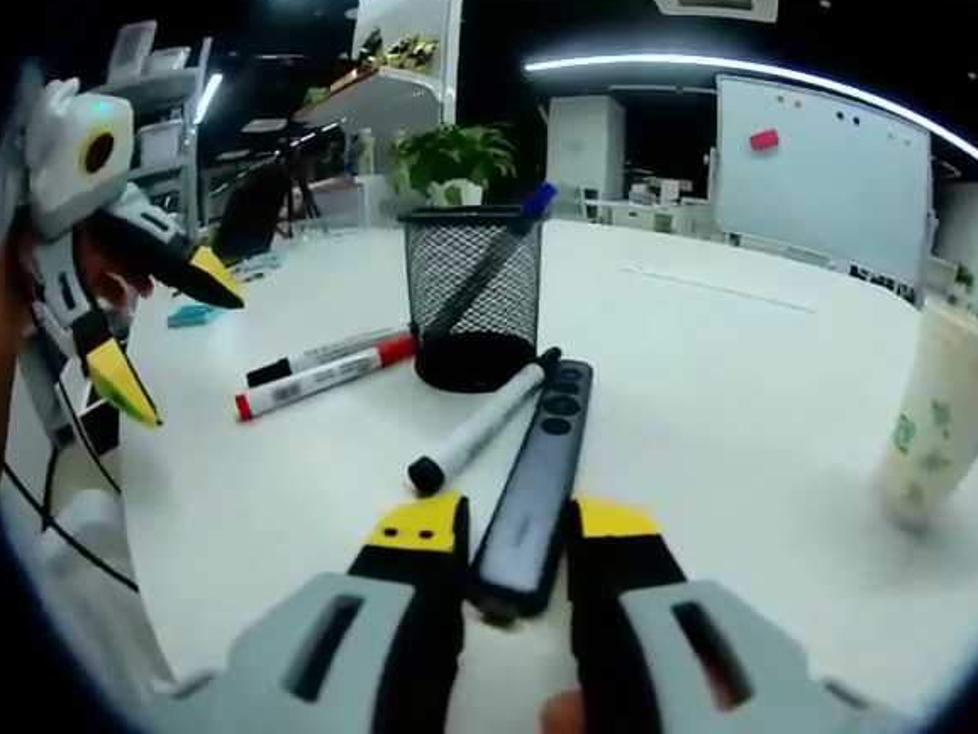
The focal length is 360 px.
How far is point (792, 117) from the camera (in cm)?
78.9
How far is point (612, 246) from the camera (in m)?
0.691
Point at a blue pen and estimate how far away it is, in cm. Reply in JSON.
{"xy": [500, 246], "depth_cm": 17.0}
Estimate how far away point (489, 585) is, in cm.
7.5
